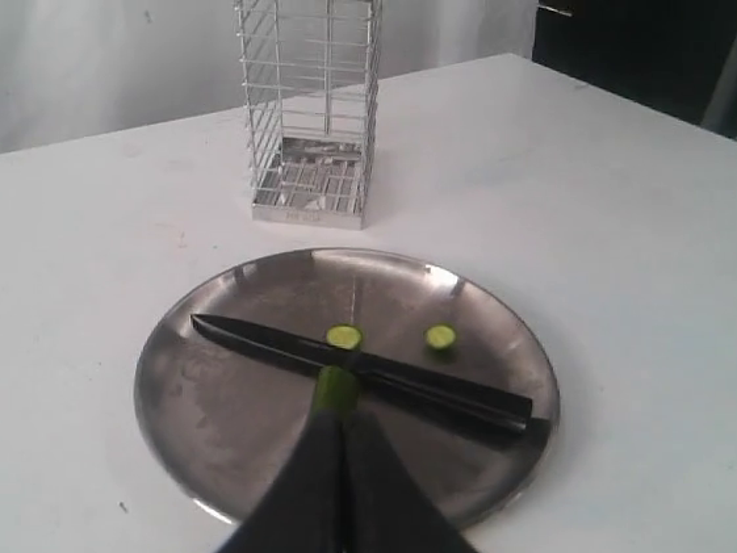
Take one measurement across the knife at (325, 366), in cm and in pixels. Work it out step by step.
Physical size ≈ 22.3 cm
Edge pixels: (195, 329), (525, 424)
Size in the image = √((525 - 195)² + (424 - 329)²) = 343 px
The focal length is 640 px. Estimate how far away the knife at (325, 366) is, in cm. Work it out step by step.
Distance = focal length × physical size / size in the image = 640 × 22.3 / 343 = 41.6 cm
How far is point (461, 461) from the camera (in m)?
0.362
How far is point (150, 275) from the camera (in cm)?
50.6
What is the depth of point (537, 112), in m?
0.825
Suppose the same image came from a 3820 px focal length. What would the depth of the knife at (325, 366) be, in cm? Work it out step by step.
Distance = focal length × physical size / size in the image = 3820 × 22.3 / 343 = 248.4 cm
